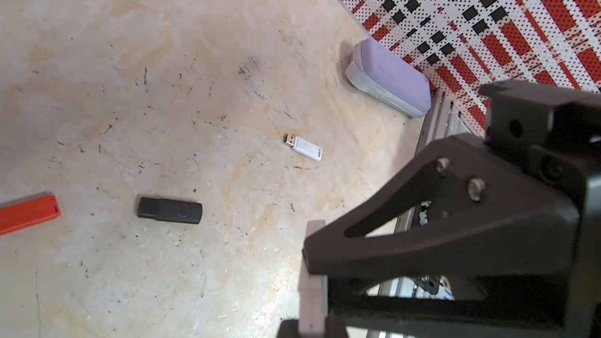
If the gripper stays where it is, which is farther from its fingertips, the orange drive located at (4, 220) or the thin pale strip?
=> The orange drive.
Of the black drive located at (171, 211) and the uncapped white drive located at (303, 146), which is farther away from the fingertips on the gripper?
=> The uncapped white drive.
